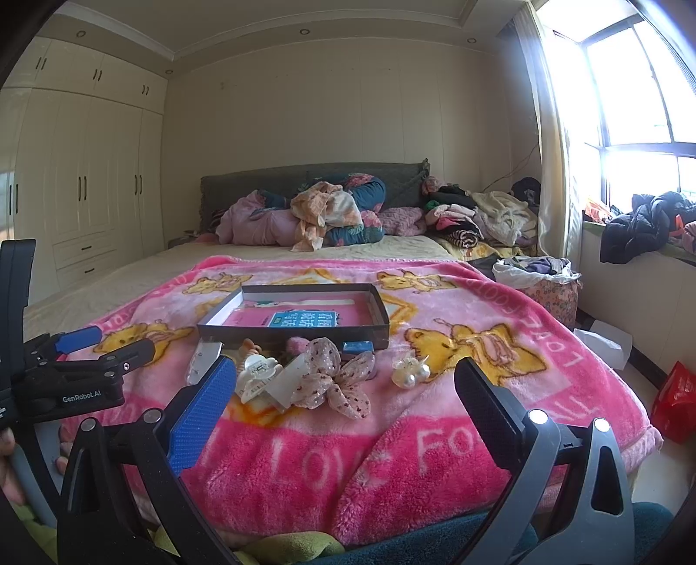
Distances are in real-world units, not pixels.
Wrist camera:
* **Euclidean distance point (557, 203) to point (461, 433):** 190 centimetres
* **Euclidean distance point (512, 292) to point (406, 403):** 41 centimetres
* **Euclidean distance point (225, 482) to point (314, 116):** 275 centimetres
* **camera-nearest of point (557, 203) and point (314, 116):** point (557, 203)
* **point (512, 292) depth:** 51 centimetres
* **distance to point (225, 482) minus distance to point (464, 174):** -212 centimetres
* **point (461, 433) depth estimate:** 22 centimetres
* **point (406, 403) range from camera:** 27 centimetres
